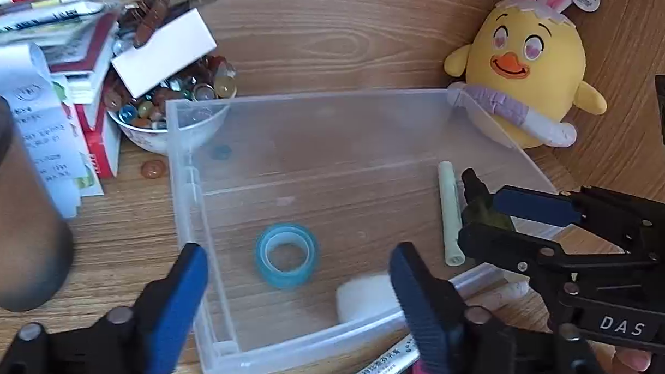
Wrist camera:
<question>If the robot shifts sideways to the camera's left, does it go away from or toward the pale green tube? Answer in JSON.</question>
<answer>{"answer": "away from"}</answer>
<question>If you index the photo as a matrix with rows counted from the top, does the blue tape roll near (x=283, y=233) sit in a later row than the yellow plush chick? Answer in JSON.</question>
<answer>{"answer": "yes"}</answer>
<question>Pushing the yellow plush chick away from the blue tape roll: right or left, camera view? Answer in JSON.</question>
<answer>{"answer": "right"}</answer>
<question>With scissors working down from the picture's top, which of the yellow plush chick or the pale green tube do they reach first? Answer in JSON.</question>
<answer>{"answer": "the yellow plush chick"}</answer>
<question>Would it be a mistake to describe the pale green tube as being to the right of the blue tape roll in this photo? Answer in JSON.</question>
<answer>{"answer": "no"}</answer>
